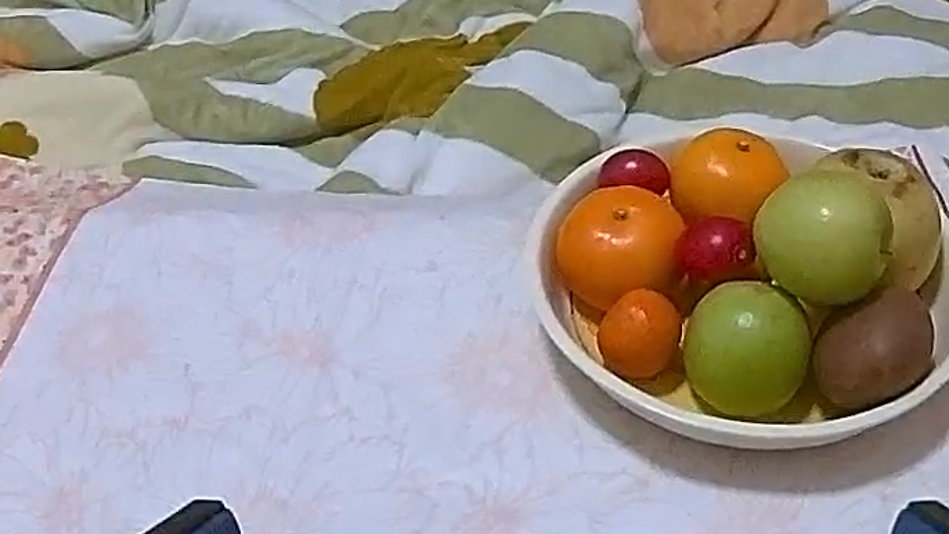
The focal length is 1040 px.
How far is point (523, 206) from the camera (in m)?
0.54
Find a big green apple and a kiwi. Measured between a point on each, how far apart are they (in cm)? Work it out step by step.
Big green apple: at (747, 336), depth ~ 39.6 cm
Kiwi: at (877, 349), depth ~ 38.2 cm
Offset across the image ~ 4.9 cm
Depth offset = 39.6 - 38.2 = 1.4 cm
Distance = sqrt(offset across the image**2 + depth offset**2) = sqrt(4.9**2 + 1.4**2) = 5.1 cm
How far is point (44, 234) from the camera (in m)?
0.52
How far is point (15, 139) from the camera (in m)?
0.86
